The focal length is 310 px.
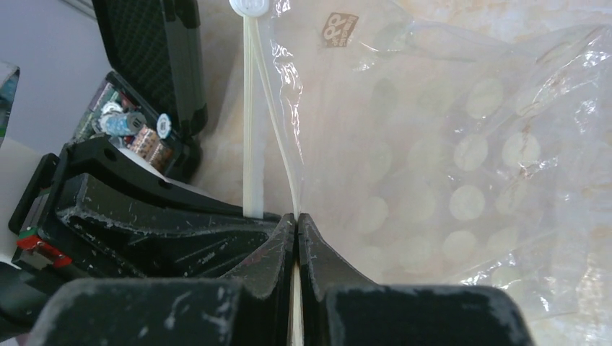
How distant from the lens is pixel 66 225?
126 mm

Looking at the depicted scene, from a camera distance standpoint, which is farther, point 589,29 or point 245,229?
point 589,29

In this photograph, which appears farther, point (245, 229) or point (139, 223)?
point (245, 229)

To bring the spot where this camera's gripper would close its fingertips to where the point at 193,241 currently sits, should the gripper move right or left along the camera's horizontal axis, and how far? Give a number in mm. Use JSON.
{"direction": "left", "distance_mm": 57}

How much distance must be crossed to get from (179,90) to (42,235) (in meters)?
0.34

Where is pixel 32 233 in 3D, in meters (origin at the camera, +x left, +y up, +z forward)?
(0.103, -0.022, 0.117)

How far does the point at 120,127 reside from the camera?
533 millimetres

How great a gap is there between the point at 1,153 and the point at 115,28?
1.837 feet

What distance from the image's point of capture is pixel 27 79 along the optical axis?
0.65 meters

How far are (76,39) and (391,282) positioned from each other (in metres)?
0.86

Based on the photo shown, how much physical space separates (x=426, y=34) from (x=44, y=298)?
41.9 cm

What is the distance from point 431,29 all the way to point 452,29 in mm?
25

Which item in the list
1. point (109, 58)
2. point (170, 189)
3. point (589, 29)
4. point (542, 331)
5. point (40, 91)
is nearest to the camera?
point (170, 189)

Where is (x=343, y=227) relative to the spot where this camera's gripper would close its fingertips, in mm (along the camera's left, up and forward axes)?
(-49, -43, 228)

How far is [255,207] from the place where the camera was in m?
0.19

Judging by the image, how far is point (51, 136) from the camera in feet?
2.24

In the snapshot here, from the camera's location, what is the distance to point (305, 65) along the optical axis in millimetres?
453

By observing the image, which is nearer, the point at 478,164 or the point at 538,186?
the point at 538,186

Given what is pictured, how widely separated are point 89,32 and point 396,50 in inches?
30.02

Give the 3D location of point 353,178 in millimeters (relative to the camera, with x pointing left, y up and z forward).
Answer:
(-58, -4, 383)

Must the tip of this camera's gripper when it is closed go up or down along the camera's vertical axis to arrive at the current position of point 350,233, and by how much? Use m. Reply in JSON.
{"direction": "down", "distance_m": 0.049}

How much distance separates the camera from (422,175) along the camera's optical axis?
34.3 centimetres

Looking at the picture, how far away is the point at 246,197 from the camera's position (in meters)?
0.19

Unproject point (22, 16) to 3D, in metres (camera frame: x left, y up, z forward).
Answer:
(0.589, 0.329, 0.643)

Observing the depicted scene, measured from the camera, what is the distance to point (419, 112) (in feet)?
1.18

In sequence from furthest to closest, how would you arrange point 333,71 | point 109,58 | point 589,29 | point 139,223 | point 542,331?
point 109,58, point 333,71, point 589,29, point 542,331, point 139,223

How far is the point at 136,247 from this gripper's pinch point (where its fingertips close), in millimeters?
82
